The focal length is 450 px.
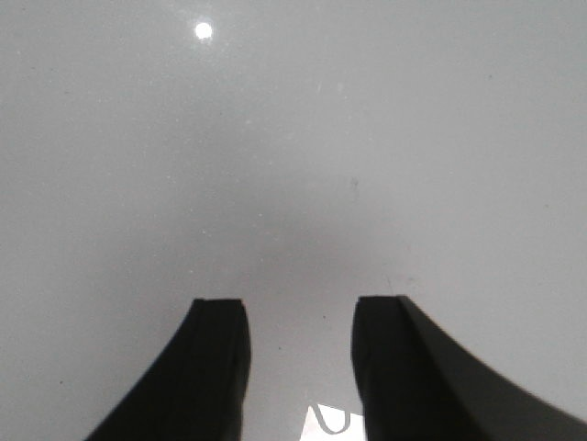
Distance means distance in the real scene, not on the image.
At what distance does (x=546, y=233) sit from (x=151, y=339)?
0.222 m

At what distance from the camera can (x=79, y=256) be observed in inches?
9.49

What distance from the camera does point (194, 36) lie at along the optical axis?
0.269 metres

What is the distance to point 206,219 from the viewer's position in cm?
24.8

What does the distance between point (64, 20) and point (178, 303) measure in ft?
0.585

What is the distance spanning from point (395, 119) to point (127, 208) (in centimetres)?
16.0

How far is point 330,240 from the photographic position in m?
0.248

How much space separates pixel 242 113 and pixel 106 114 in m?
0.076

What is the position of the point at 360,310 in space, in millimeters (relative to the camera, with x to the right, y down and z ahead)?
(16, 23, 103)

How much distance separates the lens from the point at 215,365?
0.084m

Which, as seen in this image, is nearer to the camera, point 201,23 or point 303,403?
point 303,403

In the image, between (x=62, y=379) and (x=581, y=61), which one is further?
(x=581, y=61)

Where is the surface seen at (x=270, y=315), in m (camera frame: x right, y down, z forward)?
(-0.011, 0.056, 0.239)

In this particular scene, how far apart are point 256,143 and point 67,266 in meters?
0.120

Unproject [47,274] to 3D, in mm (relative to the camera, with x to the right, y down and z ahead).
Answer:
(-128, 34, 239)

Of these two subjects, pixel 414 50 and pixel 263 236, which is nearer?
pixel 263 236

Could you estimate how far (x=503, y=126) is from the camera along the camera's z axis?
26.6 cm

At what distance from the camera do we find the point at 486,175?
0.851 ft

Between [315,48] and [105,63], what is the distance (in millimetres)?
123

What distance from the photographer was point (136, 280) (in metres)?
0.240

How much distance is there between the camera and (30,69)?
260mm
